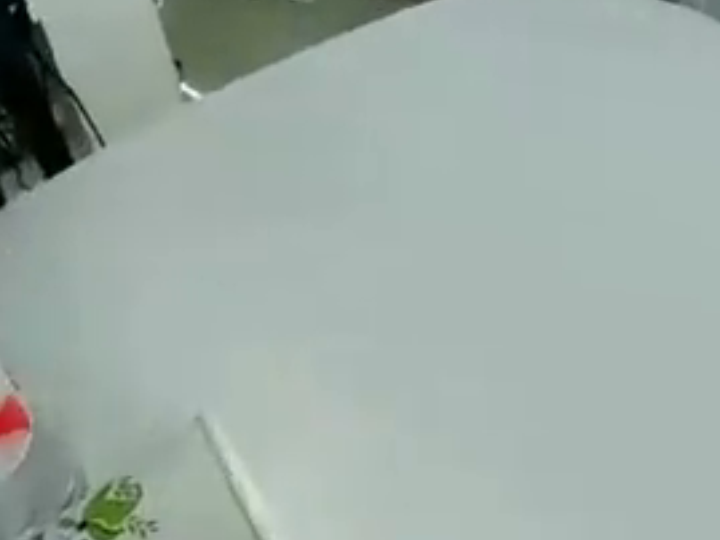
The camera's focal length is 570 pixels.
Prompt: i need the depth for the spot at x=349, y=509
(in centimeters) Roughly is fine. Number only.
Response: 19

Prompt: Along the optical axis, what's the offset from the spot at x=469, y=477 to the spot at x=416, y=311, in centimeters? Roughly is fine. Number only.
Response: 6

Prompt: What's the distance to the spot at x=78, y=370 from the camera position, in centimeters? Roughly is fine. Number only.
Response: 24

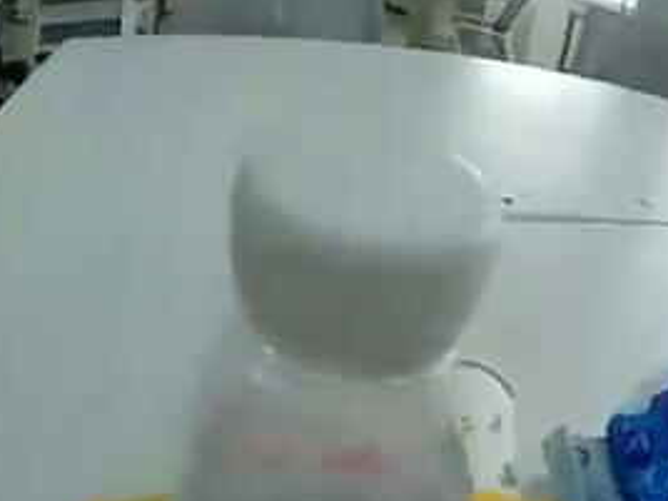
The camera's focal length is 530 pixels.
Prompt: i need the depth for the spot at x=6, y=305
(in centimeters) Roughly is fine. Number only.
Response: 27

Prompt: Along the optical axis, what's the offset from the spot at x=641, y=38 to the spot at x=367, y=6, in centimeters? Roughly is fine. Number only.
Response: -91

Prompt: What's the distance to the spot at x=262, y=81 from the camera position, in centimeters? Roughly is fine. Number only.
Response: 66

